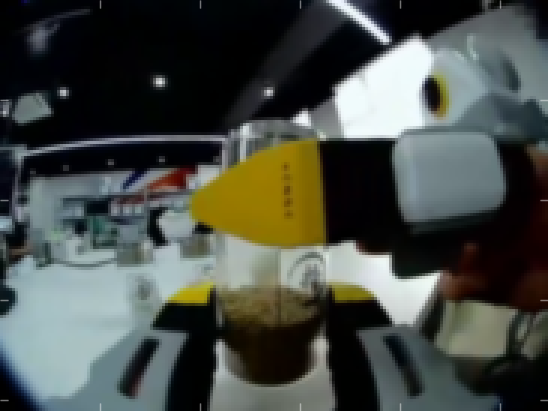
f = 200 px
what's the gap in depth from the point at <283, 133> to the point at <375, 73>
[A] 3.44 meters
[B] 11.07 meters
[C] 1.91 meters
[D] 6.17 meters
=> [C]
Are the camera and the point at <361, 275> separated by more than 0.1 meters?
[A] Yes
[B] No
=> [A]
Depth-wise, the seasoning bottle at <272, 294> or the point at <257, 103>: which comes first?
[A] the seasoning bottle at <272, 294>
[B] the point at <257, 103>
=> [A]
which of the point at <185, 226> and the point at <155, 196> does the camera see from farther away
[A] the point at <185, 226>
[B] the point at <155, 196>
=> [B]
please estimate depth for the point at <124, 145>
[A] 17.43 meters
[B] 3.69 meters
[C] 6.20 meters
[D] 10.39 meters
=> [B]
